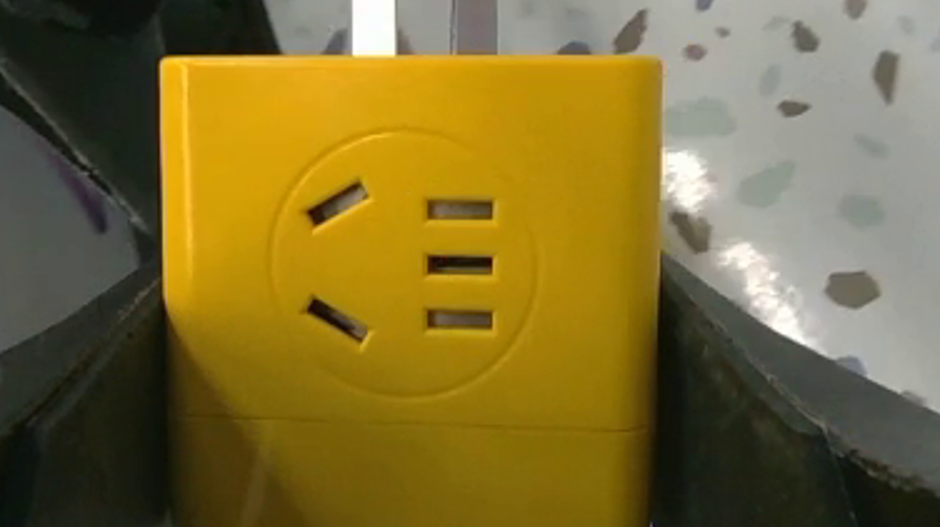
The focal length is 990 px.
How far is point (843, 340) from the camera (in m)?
0.302
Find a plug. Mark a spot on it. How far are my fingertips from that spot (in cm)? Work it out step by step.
Where the fingertips would meet: at (418, 268), depth ≈ 14.9 cm
Plug: at (411, 241), depth ≈ 11.1 cm
Forward = object depth − fingertip depth = 11.1 − 14.9 = -3.8 cm
Right of the fingertips ≈ 0.0 cm
Down from the fingertips ≈ -0.8 cm
Distance = √(forward² + right² + down²) = √((-3.8)² + 0.0² + (-0.8)²) = 3.9 cm
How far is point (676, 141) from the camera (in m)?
0.355
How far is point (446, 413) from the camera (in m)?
0.113
